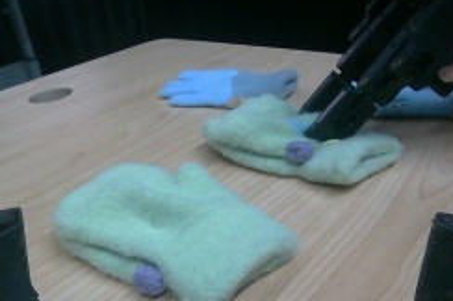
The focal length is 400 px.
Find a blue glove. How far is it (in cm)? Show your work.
Location: (203, 86)
Edge pixels: (162, 88), (296, 88)
Size in the image = 296 - 162 = 134 px
Actual size ≈ 13.0 cm
Depth = focal length * actual size / size in the image = 400 * 13.0 / 134 = 38.8 cm
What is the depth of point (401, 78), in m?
0.216
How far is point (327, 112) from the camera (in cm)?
24.5
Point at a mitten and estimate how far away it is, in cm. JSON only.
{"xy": [151, 223], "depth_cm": 20.0}
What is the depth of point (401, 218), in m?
0.205
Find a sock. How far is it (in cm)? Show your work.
Location: (255, 134)
Edge pixels: (215, 117), (377, 171)
Size in the image = sqrt((377 - 215)^2 + (171 - 117)^2) = 171 px
Actual size ≈ 10.7 cm
Depth = focal length * actual size / size in the image = 400 * 10.7 / 171 = 25.0 cm
